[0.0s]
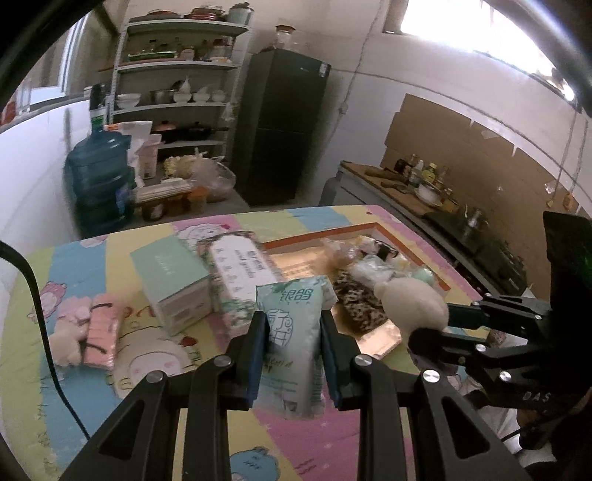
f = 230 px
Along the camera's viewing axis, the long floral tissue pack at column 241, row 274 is 242 mm out.
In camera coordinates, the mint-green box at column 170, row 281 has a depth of 201 mm.
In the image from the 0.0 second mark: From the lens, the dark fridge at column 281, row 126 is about 1671 mm away.
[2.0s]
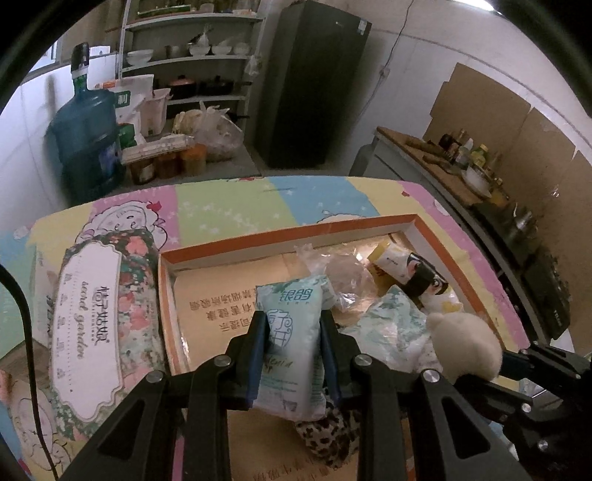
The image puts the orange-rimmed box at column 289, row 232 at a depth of 196 mm.
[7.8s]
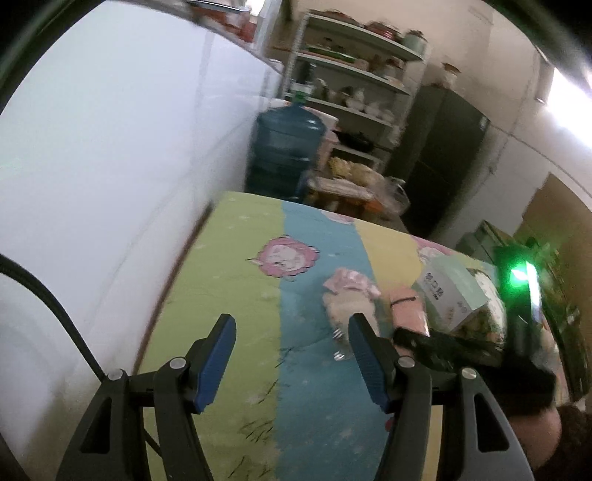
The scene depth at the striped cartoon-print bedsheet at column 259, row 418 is 147 mm.
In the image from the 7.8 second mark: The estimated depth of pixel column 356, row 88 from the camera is 1418 mm.
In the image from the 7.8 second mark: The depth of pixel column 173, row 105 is 149 mm.
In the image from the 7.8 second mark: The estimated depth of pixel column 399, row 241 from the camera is 380 mm.
